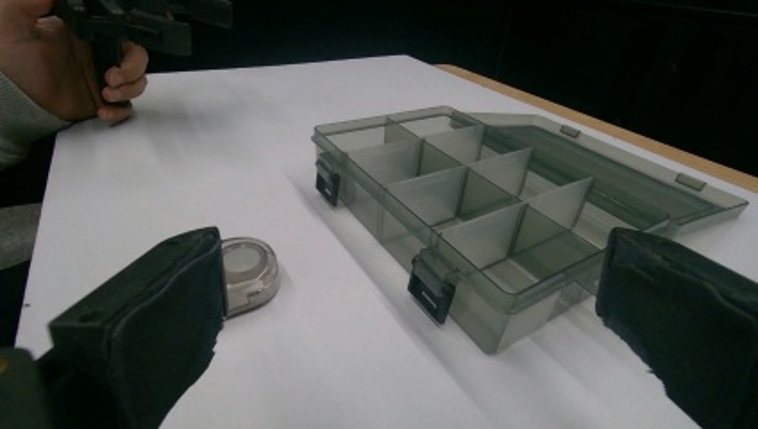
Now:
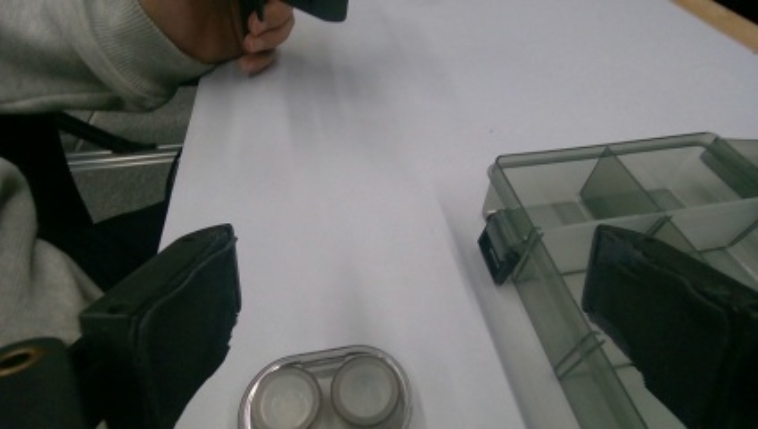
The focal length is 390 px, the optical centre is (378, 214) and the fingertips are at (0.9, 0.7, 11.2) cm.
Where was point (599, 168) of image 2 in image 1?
[389, 133]
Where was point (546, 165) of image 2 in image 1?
[352, 132]
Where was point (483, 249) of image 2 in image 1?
[320, 190]
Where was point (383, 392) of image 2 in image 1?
[254, 260]
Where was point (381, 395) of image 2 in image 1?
[252, 261]
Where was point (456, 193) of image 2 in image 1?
[298, 170]
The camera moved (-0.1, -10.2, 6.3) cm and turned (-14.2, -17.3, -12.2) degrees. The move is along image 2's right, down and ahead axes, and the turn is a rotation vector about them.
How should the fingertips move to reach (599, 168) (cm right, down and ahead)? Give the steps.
Same point in image 1: (389, 133)
Lens distortion: small
Without the rotation = (389, 133) rotated by (14.2, 17.3, 12.2) degrees = (550, 34)
Parallax in y = 34 - 168 = -134 px
Pixels from centre = 34 - 214 = -180 px
Depth = (focal length * move down - pixels from centre * move ahead) / parallax = (390 * (-10.2) - (-180) * 6.3) / (-134) = (-3978 - (-1134)) / (-134) = -2844 / (-134) = 21.2 cm
Right of the camera = (x - centre x) * depth / focal length = (599 - 378) * 21.2 / 390 = 12.0 cm
Down from the camera = (y - centre y) * depth / focal length = (168 - 214) * 21.2 / 390 = -2.5 cm
Offset = (right, down, depth) - fingertips = (12.0, -2.5, 21.2) - (0.9, 0.7, 11.2) = (11.1, -3.2, 10.0) cm
If I closed now, would that point be between the fingertips? no
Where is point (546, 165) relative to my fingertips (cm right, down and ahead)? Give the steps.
Same point in image 1: (352, 132)
Lens distortion: small
Without the rotation = (352, 132) rotated by (14.2, 17.3, 12.2) degrees = (506, 27)
Parallax in y = 27 - 165 = -138 px
Pixels from centre = 27 - 214 = -187 px
Depth = (focal length * move down - pixels from centre * move ahead) / parallax = (390 * (-10.2) - (-187) * 6.3) / (-138) = (-3978 - (-1178.1)) / (-138) = -2799.9 / (-138) = 20.3 cm
Right of the camera = (x - centre x) * depth / focal length = (546 - 378) * 20.3 / 390 = 8.7 cm
Down from the camera = (y - centre y) * depth / focal length = (165 - 214) * 20.3 / 390 = -2.6 cm
Offset = (right, down, depth) - fingertips = (8.7, -2.6, 20.3) - (0.9, 0.7, 11.2) = (7.8, -3.3, 9.1) cm
If I closed now, would that point be between the fingertips? no
